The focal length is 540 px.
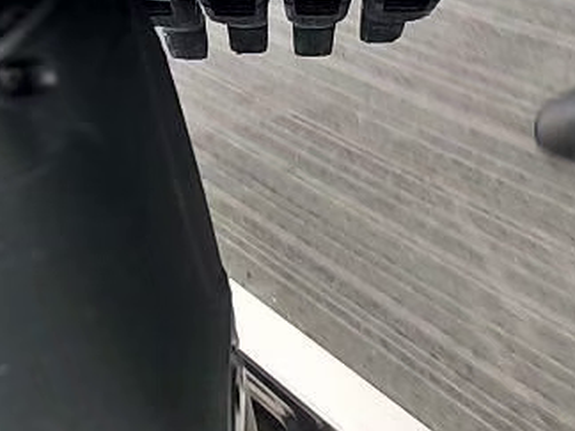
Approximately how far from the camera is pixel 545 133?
569mm

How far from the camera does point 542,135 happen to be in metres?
0.57

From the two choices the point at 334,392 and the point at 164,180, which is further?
the point at 334,392

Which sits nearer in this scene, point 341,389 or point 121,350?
point 121,350

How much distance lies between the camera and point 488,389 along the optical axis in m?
0.63

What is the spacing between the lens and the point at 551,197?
58.6cm

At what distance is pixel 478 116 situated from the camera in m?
0.61

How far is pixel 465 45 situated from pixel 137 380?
0.63 metres

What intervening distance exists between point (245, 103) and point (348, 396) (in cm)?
41.0

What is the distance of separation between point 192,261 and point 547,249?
60.3 centimetres

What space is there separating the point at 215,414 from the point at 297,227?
664 millimetres

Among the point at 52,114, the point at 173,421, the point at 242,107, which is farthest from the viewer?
the point at 242,107

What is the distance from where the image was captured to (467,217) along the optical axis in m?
0.63

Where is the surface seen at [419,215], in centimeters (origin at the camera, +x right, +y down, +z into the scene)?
(15.9, -0.1, 65.3)

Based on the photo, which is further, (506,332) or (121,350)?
(506,332)

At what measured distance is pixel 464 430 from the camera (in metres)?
0.65

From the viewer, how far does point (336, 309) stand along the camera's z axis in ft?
2.36

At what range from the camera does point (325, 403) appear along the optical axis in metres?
0.62

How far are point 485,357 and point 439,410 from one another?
0.09 m

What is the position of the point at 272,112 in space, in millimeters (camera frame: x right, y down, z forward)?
(-20, -146, 744)

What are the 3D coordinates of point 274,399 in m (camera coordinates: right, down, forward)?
(-0.014, 0.193, 0.592)

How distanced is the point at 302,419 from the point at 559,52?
18.64 inches

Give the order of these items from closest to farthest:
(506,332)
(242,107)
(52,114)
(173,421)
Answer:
1. (52,114)
2. (173,421)
3. (506,332)
4. (242,107)
